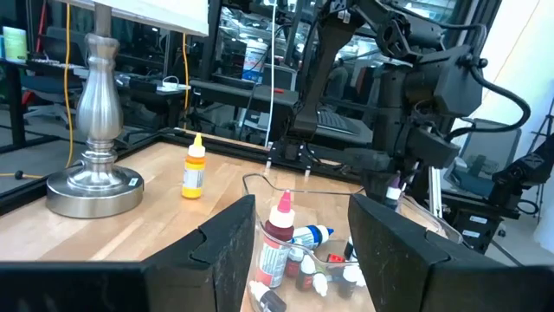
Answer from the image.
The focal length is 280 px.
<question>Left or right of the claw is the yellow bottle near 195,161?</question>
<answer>left</answer>
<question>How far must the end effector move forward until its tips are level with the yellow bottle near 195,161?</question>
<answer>35.5 centimeters</answer>
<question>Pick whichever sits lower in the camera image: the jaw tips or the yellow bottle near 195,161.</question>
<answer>the jaw tips</answer>
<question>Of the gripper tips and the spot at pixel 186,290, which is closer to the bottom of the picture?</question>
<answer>the spot at pixel 186,290</answer>
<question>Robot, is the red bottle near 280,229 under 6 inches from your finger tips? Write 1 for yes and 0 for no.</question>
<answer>0</answer>
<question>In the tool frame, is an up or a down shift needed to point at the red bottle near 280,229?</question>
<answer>down</answer>
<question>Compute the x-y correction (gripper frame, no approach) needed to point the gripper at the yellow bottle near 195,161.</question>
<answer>left by 15.6 centimeters / down by 11.2 centimeters</answer>
